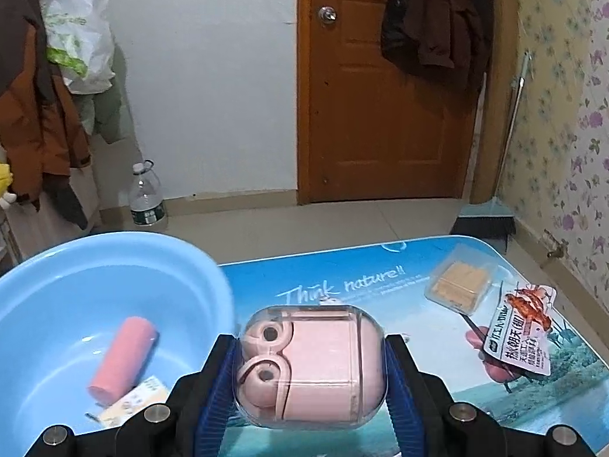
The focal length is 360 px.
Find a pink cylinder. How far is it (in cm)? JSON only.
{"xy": [134, 341], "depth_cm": 29.2}
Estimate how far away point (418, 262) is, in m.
0.452
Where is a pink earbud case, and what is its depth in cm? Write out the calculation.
Pixel: (312, 365)
Opposite edges: (238, 367), (383, 366)
Span in pixels = sqrt((383 - 238)^2 + (367 - 366)^2) = 145 px
Physical span: about 4.3 cm
Distance from the camera = focal length * physical span / span in pixels = 360 * 4.3 / 145 = 10.7 cm
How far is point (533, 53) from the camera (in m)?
1.196
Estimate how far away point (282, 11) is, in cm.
126.3
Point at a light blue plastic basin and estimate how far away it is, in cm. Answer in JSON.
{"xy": [20, 360], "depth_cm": 24.8}
